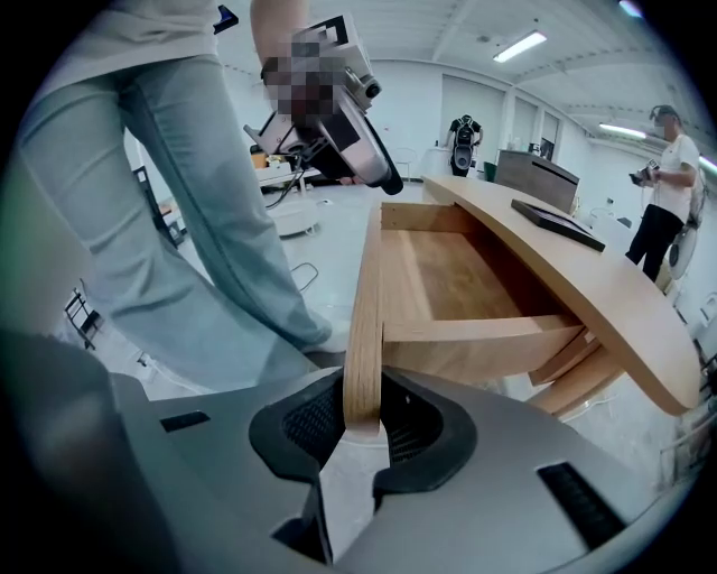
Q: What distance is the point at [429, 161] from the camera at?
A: Maybe 2.90 m.
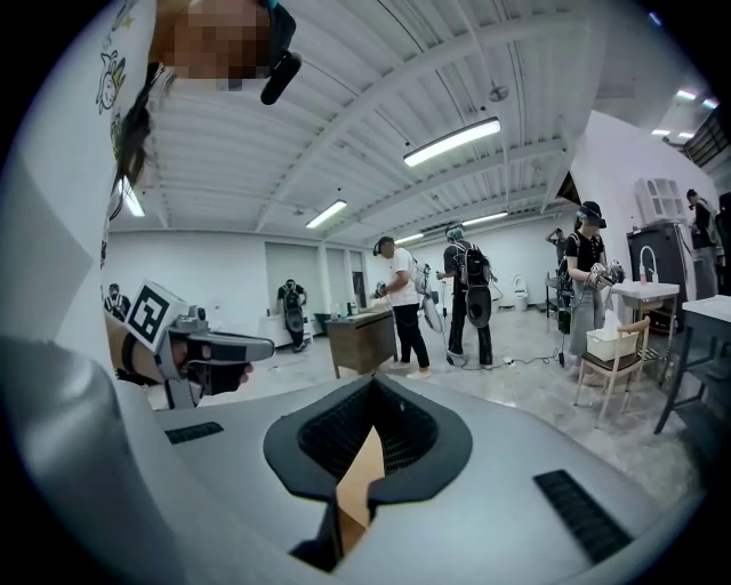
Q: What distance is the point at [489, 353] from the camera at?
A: Maybe 1.71 m.
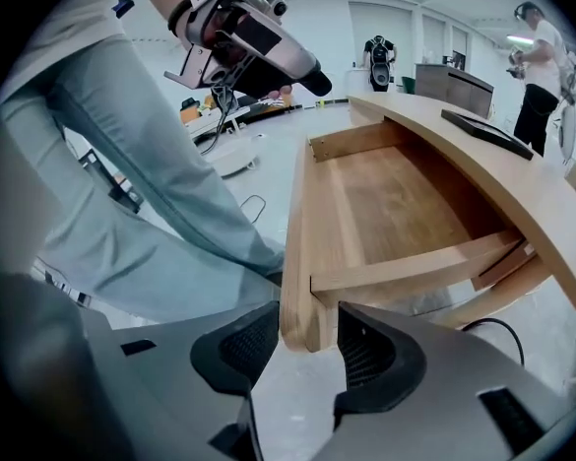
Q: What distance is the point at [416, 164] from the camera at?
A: Maybe 0.22 m.
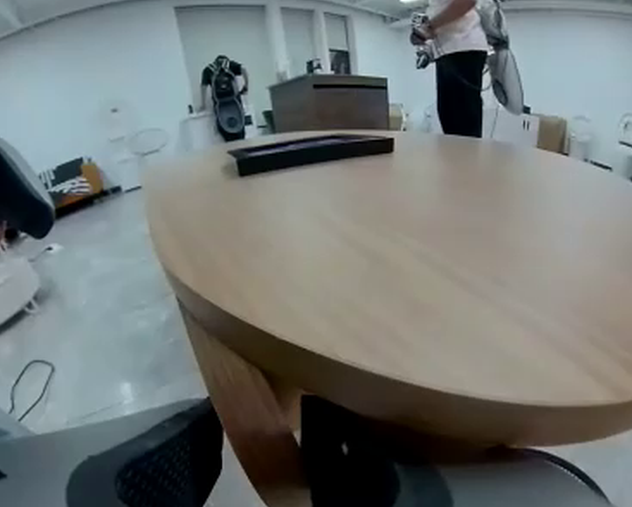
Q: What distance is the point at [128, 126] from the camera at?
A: Maybe 2.80 m.
